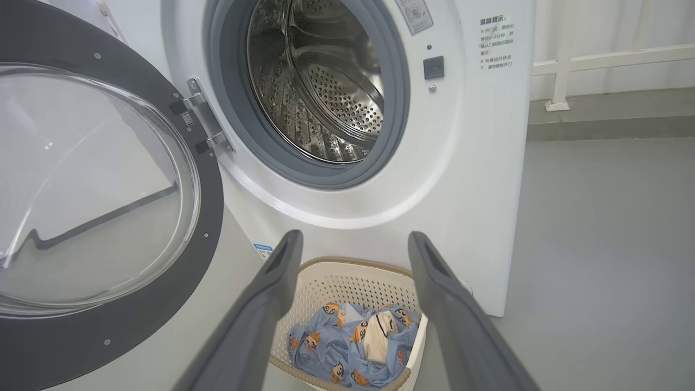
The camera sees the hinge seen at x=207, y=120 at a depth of 46.3cm.
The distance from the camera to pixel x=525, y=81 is 24.3cm.
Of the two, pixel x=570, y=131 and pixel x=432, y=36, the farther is pixel x=570, y=131.
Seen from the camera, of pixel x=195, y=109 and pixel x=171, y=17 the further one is pixel x=195, y=109.
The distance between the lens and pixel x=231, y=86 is 43.0cm.
